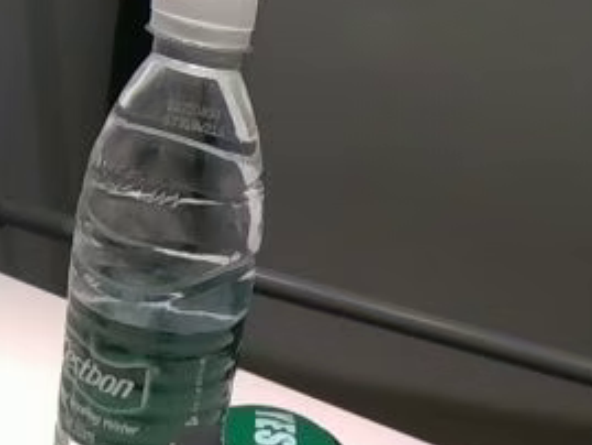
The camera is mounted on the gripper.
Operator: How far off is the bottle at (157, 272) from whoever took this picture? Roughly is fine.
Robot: 26 centimetres.
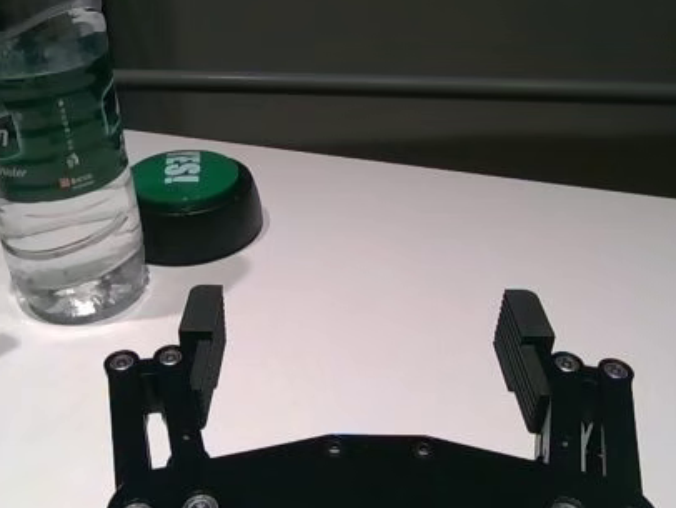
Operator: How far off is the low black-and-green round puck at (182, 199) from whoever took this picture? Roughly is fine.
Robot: 34 centimetres.
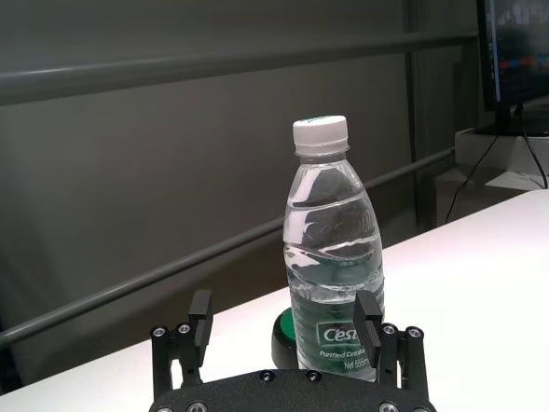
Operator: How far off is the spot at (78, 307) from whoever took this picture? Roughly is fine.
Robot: 57 centimetres.
